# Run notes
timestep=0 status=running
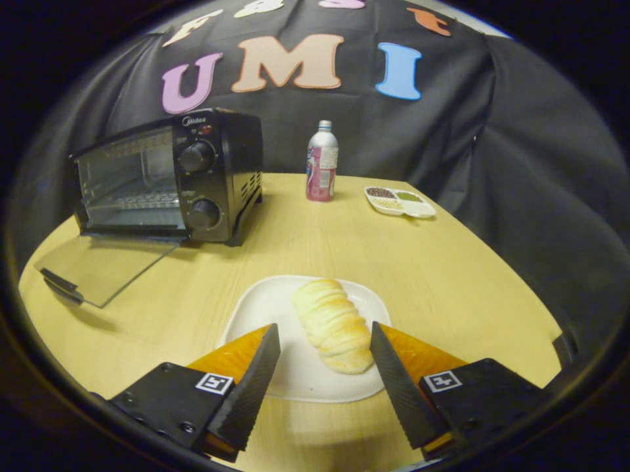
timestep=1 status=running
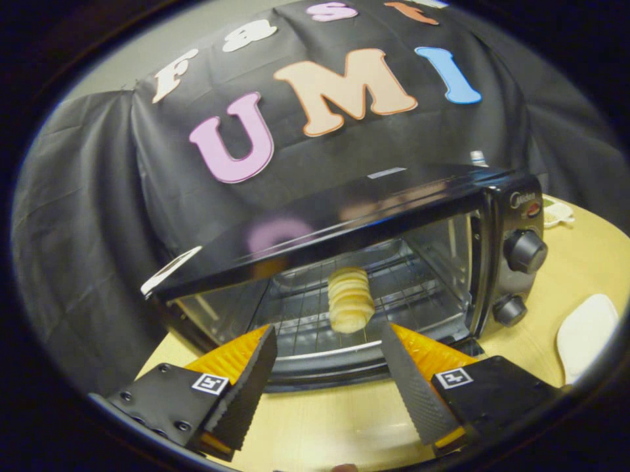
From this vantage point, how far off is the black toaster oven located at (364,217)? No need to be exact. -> 5 inches
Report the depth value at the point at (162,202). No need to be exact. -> 29 inches
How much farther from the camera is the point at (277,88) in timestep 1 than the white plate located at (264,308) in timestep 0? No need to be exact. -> 12 inches
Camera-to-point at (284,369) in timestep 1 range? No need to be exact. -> 8 inches
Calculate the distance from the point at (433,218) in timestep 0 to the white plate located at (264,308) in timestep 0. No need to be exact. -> 17 inches
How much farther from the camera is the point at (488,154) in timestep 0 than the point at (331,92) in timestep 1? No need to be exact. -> 4 inches
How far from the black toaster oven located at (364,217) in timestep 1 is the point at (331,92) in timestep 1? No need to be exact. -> 24 inches
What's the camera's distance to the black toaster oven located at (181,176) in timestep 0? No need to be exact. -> 9 inches
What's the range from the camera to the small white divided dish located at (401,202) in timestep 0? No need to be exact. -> 18 inches
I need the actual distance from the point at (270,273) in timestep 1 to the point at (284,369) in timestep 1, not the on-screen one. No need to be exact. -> 7 inches
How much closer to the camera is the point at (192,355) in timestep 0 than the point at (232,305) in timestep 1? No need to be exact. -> 4 inches
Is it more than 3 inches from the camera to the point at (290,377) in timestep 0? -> Yes
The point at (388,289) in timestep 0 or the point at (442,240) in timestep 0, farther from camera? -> The point at (442,240) in timestep 0
